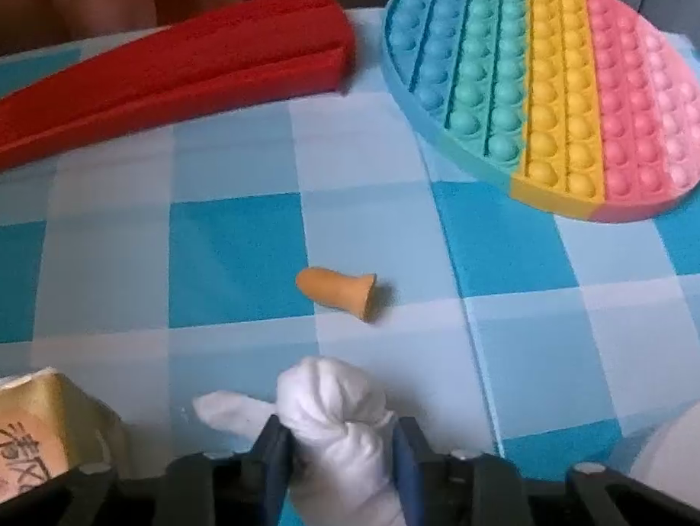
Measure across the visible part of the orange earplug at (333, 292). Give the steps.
True size ≈ 2.6 cm
Edge pixels: (298, 288), (371, 298)
Apparent size = √((371 − 298)² + (298 − 288)²) = 74 px
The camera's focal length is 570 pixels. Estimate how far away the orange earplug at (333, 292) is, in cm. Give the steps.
Depth = focal length × true size ÷ apparent size = 570 × 2.6 ÷ 74 = 20.0 cm
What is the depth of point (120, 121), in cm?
23.2
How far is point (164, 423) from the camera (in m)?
0.183
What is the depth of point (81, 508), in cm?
7.4
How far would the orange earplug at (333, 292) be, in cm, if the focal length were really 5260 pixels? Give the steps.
Depth = focal length × true size ÷ apparent size = 5260 × 2.6 ÷ 74 = 184.8 cm
